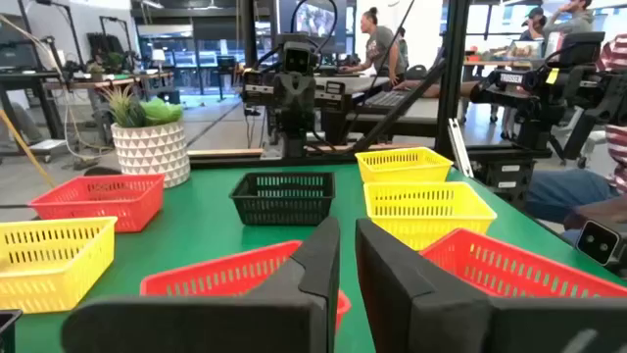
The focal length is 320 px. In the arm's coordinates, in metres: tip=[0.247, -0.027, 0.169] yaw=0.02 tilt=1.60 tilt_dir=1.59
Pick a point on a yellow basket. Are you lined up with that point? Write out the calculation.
Yellow basket: pixel (55, 251)
Where the gripper would land, going straight down: below the picture
Offset right in the picture ≈ -0.334 m
Offset up in the picture ≈ 0.240 m
Picture right, in the arm's axes = (cos(yaw), sin(yaw)) = (cos(0.02), sin(0.02)) = (1.000, 0.020)
Picture up, in the arm's axes = (-sin(yaw), cos(yaw)) = (-0.020, 1.000)
Move = offset right × picture right + offset up × picture up = -0.334 × (1.000, 0.020) + 0.240 × (-0.020, 1.000) = (-0.339, 0.233) m
Goal = tip + move = (0.247, -0.027) + (-0.339, 0.233) = (-0.092, 0.206) m
Length of the move = √((-0.339)² + 0.233²) = 0.411 m
Lined up (within 0.02 m)? 0.411 ≥ 0.02, so no
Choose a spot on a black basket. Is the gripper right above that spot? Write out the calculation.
Black basket: pixel (281, 199)
Where the gripper would land, going straight down: below the picture
Offset right in the picture ≈ -0.063 m
Offset up in the picture ≈ 0.332 m
Picture right, in the arm's axes = (cos(yaw), sin(yaw)) = (cos(0.02), sin(0.02)) = (1.000, 0.020)
Picture up, in the arm's axes = (-sin(yaw), cos(yaw)) = (-0.020, 1.000)
Move = offset right × picture right + offset up × picture up = -0.063 × (1.000, 0.020) + 0.332 × (-0.020, 1.000) = (-0.070, 0.331) m
Goal = tip + move = (0.247, -0.027) + (-0.070, 0.331) = (0.177, 0.304) m
Length of the move = √((-0.070)² + 0.331²) = 0.338 m
Lined up (within 0.02 m)? 0.338 ≥ 0.02, so no
